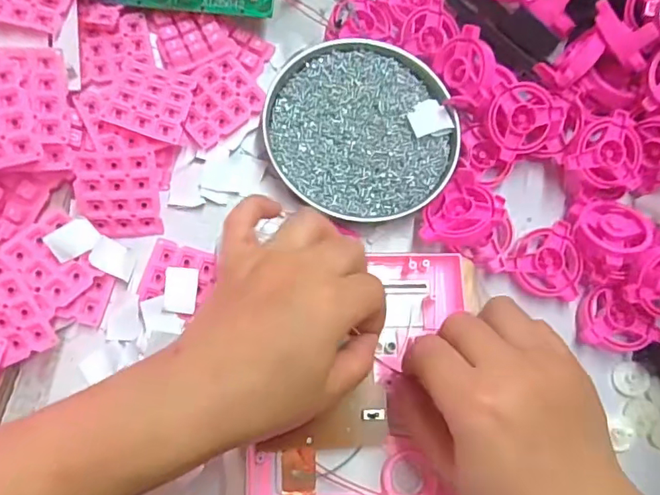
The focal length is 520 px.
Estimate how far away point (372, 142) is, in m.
0.366
